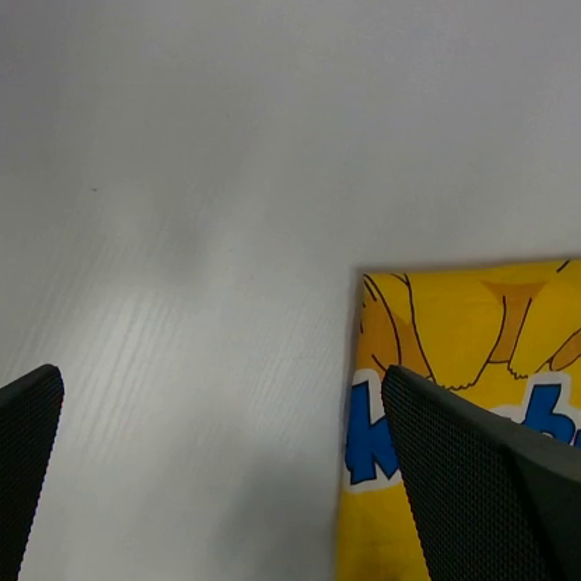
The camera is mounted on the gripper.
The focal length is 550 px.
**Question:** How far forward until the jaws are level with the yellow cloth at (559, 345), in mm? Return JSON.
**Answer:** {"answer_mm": 137}

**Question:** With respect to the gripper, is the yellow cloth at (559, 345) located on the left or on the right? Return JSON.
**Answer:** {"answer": "right"}

